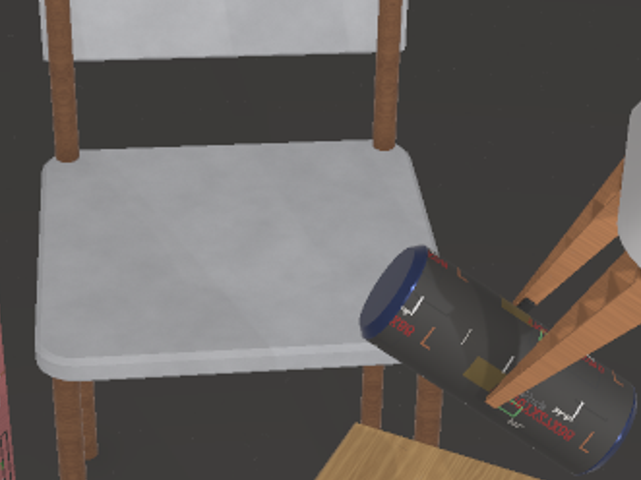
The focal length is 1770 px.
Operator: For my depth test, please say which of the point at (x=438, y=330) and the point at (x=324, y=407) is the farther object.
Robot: The point at (x=324, y=407).
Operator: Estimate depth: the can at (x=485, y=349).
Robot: About 0.83 m.
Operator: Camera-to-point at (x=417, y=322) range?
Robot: About 0.82 m.
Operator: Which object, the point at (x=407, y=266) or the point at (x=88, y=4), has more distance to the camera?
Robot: The point at (x=88, y=4).
